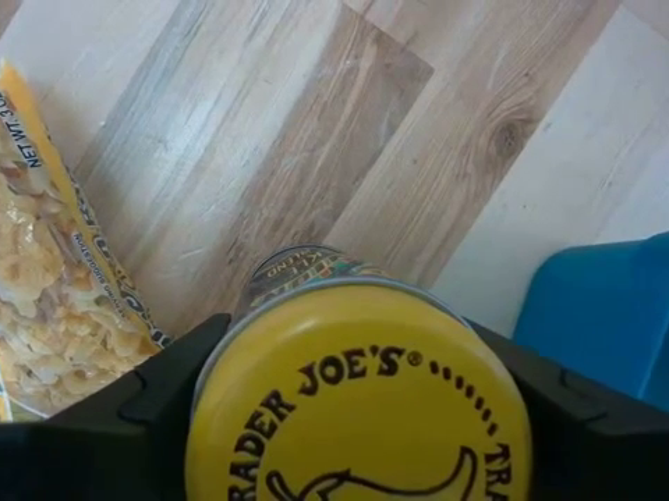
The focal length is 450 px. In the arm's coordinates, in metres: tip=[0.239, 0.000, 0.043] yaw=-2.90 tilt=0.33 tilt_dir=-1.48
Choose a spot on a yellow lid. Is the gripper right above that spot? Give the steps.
Yellow lid: at (360, 408)
Going straight down, the gripper lands at: (338, 334)
Gap right in the picture ≈ -0.004 m
Gap up in the picture ≈ 0.000 m
Picture right, in the arm's axes = (cos(yaw), sin(yaw)) = (cos(-2.90), sin(-2.90)) = (-0.971, -0.239)
Picture up, in the arm's axes = (-sin(yaw), cos(yaw)) = (0.239, -0.971)
Move = gap right * picture right + gap up * picture up = -0.004 * (-0.971, -0.239) + 0.000 * (0.239, -0.971) = (0.004, 0.001) m
Goal = tip + move = (0.239, 0.000) + (0.004, 0.001) = (0.243, 0.001) m
Length of the move = sqrt(0.004^2 + 0.001^2) = 0.004 m
Lined up (within 0.02 m)? 0.004 < 0.02, so yes
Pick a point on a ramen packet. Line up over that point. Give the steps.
Ramen packet: at (2, 324)
Going straight down, the gripper lands at: (338, 334)
Gap right in the picture ≈ -0.089 m
Gap up in the picture ≈ 0.000 m
Picture right, in the arm's axes = (cos(yaw), sin(yaw)) = (cos(-2.90), sin(-2.90)) = (-0.971, -0.239)
Picture up, in the arm's axes = (-sin(yaw), cos(yaw)) = (0.239, -0.971)
Move = gap right * picture right + gap up * picture up = -0.089 * (-0.971, -0.239) + 0.000 * (0.239, -0.971) = (0.086, 0.021) m
Goal = tip + move = (0.239, 0.000) + (0.086, 0.021) = (0.325, 0.021) m
Length of the move = sqrt(0.086^2 + 0.021^2) = 0.089 m
Lined up before the move (within 0.02 m)? 0.089 >= 0.02, so no
